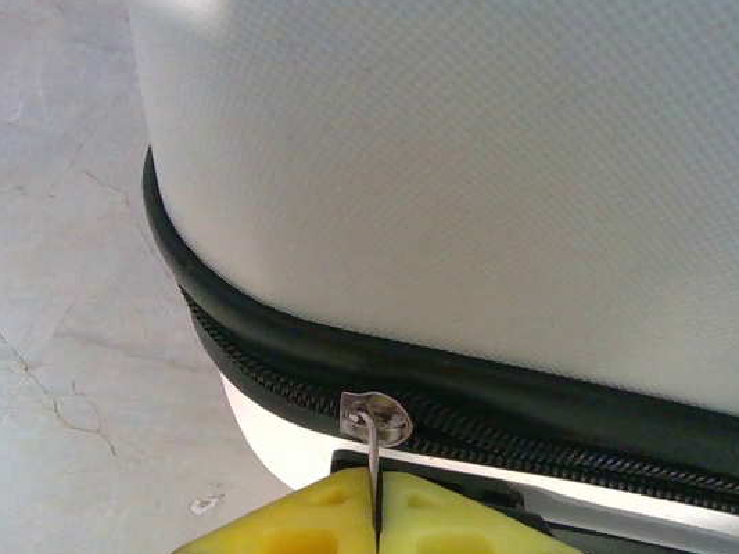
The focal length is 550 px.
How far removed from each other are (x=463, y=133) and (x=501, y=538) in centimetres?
5.0

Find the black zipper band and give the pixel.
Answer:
(552, 445)

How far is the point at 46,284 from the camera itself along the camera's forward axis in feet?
0.761

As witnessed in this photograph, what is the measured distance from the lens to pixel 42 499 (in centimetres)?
17.9

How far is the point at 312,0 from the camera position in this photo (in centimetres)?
5.8

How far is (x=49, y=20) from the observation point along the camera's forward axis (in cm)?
35.9

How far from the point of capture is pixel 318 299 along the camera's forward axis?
8.4cm

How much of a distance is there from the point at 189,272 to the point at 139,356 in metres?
0.147

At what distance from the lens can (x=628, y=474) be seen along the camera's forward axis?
0.086m

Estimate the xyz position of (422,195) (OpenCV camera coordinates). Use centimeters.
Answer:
(0.7, -1.0, 7.0)

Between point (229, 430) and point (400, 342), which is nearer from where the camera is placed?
point (400, 342)

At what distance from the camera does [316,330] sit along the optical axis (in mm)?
87

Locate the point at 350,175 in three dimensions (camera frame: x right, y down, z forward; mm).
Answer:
(-2, -13, 70)

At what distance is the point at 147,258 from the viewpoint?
0.820 ft

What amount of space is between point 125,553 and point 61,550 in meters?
0.020

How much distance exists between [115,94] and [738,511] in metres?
0.347

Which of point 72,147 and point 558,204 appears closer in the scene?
point 558,204

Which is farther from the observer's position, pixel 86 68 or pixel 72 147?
pixel 86 68
